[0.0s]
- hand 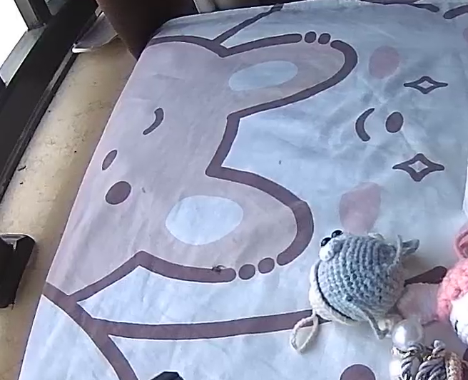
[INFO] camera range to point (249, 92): 49.5 cm.
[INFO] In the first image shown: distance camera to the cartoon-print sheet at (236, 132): 46.4 cm.
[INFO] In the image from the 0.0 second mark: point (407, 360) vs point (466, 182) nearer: Point (407, 360).
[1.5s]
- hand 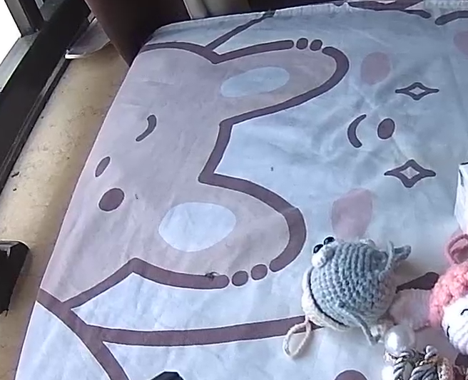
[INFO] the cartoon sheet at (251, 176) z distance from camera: 42.8 cm.
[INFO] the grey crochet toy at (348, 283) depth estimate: 28.9 cm.
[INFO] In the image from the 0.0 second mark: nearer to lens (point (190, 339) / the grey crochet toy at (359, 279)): The grey crochet toy at (359, 279).
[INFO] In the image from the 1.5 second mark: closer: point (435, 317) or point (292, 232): Point (435, 317).
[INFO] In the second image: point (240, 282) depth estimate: 36.8 cm.
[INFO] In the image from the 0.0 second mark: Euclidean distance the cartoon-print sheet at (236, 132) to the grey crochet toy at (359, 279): 21.6 cm.
